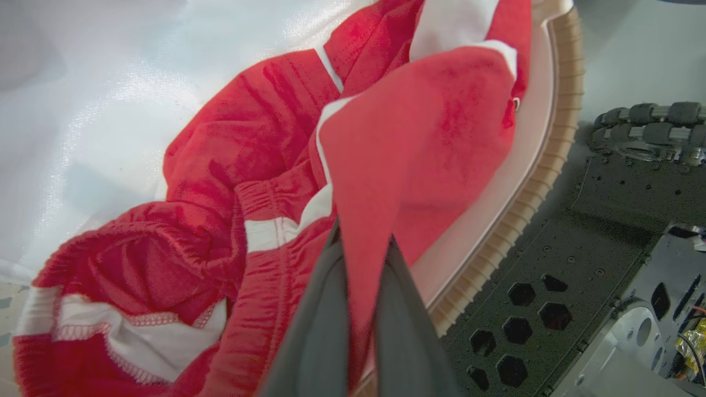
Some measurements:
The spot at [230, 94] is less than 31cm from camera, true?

Yes

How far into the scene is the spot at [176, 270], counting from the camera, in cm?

14.6

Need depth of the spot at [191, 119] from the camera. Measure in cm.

17.1

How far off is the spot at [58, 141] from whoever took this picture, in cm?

13.7

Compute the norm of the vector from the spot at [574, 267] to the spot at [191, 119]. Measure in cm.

35.6

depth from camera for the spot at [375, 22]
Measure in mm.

161

